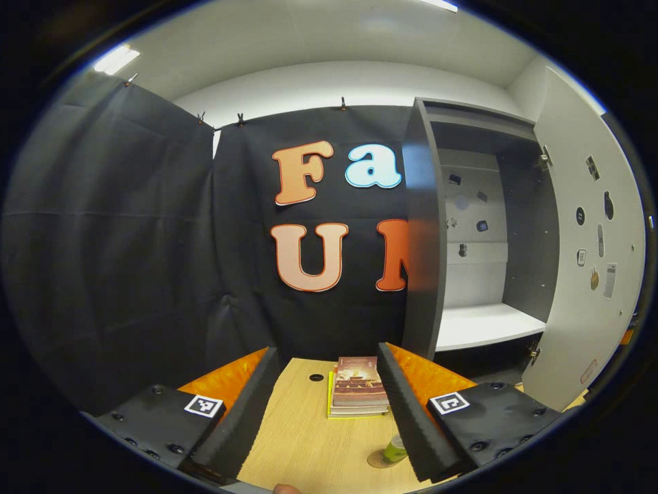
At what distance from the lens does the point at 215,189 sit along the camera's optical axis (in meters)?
0.98

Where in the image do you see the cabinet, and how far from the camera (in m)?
(429, 233), 0.453 m

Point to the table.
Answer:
[299, 445]

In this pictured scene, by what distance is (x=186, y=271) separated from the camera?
29.61 inches

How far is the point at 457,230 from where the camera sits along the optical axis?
2.071ft

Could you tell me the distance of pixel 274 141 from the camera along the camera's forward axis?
3.245 feet

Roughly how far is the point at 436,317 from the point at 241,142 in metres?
1.22

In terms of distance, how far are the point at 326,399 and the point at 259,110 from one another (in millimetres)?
1712

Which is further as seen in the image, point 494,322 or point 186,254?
point 186,254

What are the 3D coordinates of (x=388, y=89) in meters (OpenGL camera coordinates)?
(0.369, 1.098, -0.972)

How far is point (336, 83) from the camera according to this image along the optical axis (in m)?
1.02

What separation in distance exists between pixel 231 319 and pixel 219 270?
0.900 feet

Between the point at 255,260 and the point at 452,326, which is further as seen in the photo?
the point at 255,260

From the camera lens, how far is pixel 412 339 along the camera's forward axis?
557 mm

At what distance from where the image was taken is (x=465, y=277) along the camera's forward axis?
616mm

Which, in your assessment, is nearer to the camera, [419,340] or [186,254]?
[419,340]

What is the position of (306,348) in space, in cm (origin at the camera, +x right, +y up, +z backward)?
(-10.6, -54.2, -92.1)

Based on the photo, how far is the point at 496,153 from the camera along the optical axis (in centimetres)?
55.8

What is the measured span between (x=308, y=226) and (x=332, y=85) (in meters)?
1.08

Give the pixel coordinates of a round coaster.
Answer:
(378, 460)

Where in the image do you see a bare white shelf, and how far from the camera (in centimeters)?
[484, 326], 42.4 centimeters
